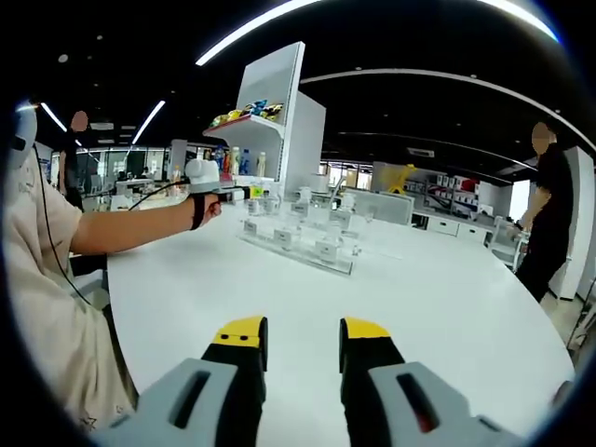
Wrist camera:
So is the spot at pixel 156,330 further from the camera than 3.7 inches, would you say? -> yes
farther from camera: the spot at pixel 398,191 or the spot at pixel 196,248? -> the spot at pixel 398,191
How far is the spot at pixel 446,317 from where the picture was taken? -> 9.3 inches
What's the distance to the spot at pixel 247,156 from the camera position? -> 54.9 inches
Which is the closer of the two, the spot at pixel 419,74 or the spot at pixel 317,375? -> the spot at pixel 317,375
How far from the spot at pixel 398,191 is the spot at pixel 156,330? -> 109.6 inches
